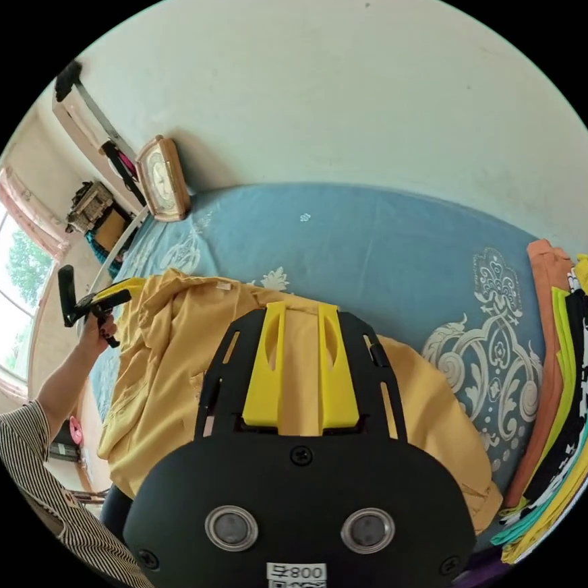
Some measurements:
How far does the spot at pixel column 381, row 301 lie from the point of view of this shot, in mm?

The spot at pixel column 381, row 301 sits about 284 mm away.

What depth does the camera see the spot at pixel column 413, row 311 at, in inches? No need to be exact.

It's 10 in away.

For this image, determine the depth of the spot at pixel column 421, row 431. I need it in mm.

Estimated at 160 mm.

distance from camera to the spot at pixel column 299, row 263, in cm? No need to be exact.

I'd say 38 cm.

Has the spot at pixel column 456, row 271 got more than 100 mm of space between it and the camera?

Yes

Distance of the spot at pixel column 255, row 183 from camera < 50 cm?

No

